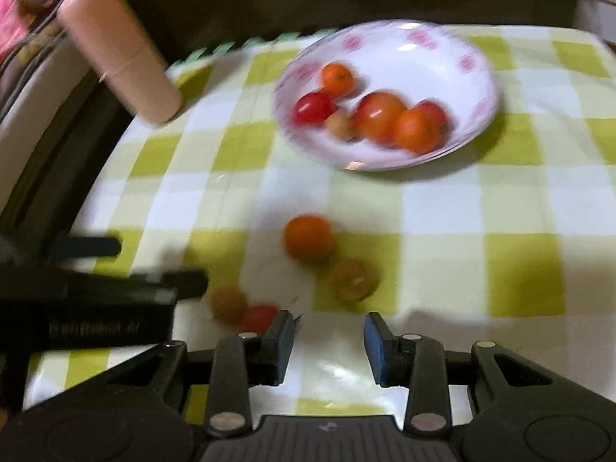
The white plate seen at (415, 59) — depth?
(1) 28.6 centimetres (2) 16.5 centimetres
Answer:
1
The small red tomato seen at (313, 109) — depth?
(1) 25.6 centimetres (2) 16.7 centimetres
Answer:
1
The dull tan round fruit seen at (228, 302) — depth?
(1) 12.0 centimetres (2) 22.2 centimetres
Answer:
2
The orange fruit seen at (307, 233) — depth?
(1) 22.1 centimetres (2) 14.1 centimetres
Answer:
1
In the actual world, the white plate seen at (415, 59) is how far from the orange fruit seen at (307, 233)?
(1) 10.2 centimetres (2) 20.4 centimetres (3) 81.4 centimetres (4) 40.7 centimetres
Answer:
2
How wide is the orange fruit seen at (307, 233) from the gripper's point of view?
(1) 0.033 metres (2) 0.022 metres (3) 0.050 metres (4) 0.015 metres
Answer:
1
